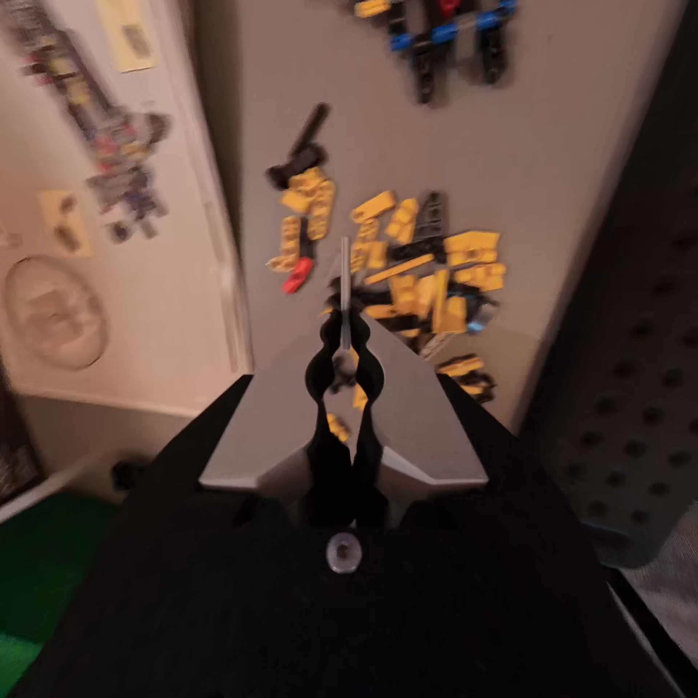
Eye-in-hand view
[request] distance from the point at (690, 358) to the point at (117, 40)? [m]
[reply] About 0.322 metres, straight-line.
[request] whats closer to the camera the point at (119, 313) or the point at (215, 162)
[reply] The point at (215, 162) is closest.
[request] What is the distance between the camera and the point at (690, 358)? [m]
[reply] Roughly 0.148 metres from the viewpoint.
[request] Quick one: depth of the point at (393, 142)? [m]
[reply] 0.159 metres.
